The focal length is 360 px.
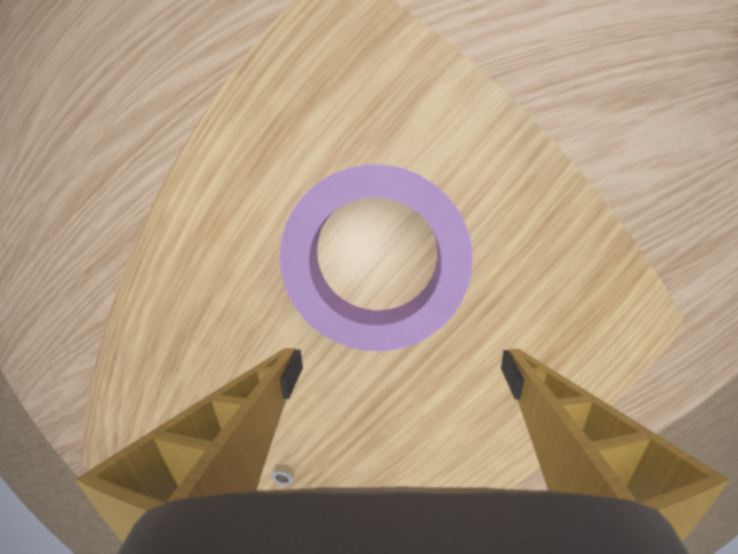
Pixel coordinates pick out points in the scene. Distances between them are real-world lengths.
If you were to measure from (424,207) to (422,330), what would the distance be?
74 mm

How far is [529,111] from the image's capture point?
0.190 m

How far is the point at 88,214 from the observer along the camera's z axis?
0.763 ft

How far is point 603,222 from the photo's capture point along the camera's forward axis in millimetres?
204

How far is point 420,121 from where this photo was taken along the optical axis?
0.196 metres

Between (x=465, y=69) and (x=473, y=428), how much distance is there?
263mm

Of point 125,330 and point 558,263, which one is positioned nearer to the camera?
point 558,263

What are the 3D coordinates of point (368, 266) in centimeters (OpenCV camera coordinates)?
(0.0, -0.7, 22.6)

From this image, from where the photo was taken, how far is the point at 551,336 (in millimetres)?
233

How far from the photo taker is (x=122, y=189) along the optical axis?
22.4cm

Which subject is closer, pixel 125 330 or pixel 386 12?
pixel 386 12

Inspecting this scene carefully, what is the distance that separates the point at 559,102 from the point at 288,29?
0.587ft

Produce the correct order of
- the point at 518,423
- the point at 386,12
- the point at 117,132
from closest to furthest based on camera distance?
the point at 386,12 → the point at 117,132 → the point at 518,423

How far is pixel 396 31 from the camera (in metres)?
0.179

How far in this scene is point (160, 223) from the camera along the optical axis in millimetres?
227

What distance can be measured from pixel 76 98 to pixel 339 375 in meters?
0.320

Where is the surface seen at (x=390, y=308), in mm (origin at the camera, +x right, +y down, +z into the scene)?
(14, 21, 234)
